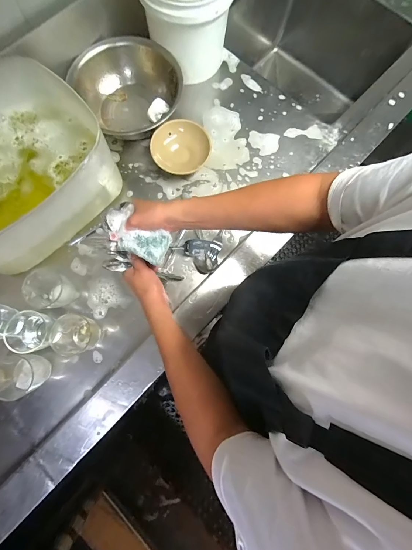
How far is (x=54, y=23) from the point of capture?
62.6 cm

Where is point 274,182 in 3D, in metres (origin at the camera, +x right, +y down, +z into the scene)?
(0.106, -0.146, 0.410)

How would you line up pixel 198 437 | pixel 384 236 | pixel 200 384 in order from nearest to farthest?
pixel 384 236 < pixel 198 437 < pixel 200 384

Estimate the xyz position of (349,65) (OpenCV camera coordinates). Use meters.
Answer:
(0.530, -0.781, 0.979)

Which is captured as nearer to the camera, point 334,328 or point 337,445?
point 337,445

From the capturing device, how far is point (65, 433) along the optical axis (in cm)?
50.9

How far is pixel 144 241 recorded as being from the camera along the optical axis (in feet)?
1.608

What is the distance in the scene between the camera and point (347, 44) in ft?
3.033

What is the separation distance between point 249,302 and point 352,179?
0.665 ft

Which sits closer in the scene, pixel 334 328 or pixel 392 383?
pixel 392 383

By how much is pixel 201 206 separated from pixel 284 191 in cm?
13.5

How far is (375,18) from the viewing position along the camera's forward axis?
82.9 centimetres

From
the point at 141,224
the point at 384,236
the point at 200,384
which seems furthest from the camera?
the point at 141,224

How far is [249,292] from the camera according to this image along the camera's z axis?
352 millimetres

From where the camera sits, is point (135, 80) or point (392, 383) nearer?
point (392, 383)

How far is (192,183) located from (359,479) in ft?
2.015

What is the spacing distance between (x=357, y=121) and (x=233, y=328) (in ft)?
2.326

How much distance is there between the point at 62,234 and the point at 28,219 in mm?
117

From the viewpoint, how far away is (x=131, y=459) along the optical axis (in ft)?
4.216

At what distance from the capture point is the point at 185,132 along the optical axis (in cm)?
62.0

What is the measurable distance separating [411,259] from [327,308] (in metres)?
0.087

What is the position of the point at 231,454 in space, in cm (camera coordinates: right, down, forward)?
(2.7, 20.1, 30.2)

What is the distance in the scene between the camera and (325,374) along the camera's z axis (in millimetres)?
227
